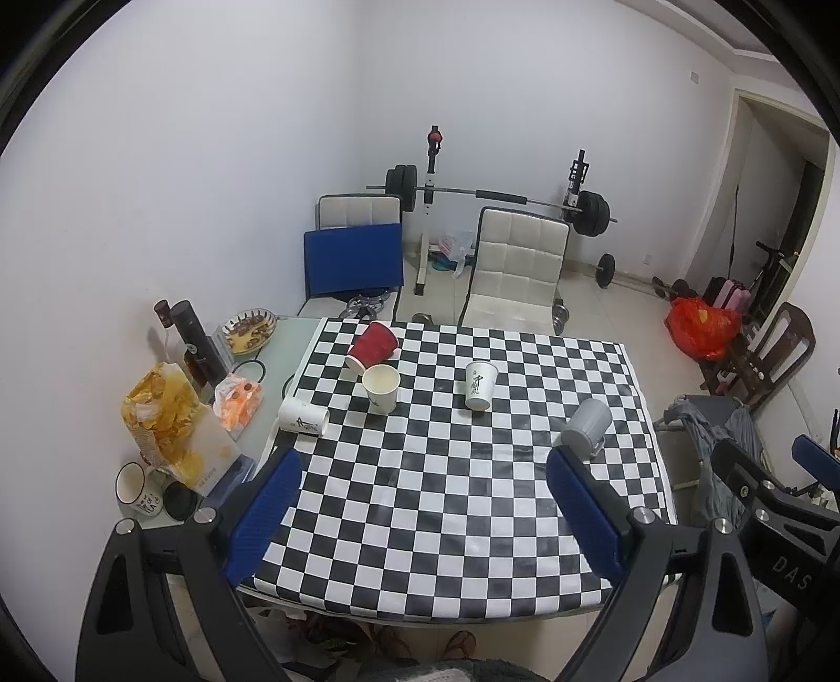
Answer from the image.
### Let me know the length of the white paper cup seen at (x=380, y=380).
10.2 cm

### Determine whether the white paper cup seen at (x=380, y=380) is narrower than 5 cm. True or false?
false

### Which one's further back, the white paper cup seen at (x=380, y=380) or the red cup seen at (x=377, y=342)?
the red cup

